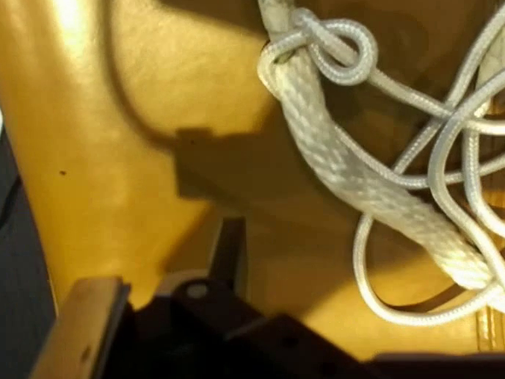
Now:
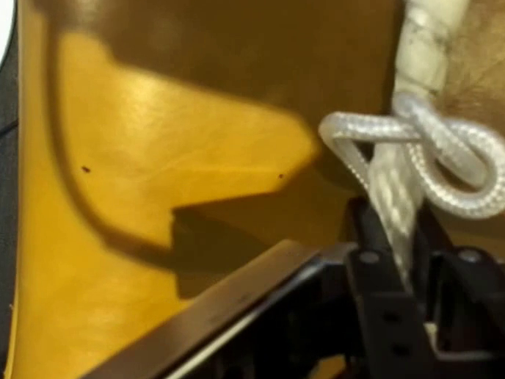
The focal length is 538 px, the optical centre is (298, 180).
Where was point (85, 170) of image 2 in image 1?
[62, 173]
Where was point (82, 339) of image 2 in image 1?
hidden
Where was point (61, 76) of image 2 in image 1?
[30, 115]
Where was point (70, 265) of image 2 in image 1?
[75, 239]
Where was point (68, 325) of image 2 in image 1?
hidden
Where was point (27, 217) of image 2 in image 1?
[38, 214]
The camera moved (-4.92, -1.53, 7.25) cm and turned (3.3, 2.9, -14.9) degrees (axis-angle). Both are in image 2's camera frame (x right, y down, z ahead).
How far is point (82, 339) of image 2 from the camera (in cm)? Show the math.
Same point in image 1: hidden, so can't triangulate
Depth by eye ≈ 18.1 cm
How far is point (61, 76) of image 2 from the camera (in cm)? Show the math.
Same point in image 1: (30, 115)
Lens distortion: small
Without the rotation = (30, 115) rotated by (-3.3, -2.9, 14.9) degrees = (20, 73)
Disparity in x = 20 - 61 = -41 px
Pixels from centre = 20 - 298 = -278 px
Depth = (focal length · move right - pixels from centre · move ahead) / disparity = (538 · (-4.92) - (-278) · 7.25) / (-41) = (-2646.96 - (-2015.5)) / (-41) = -631.46 / (-41) = 15.4 cm
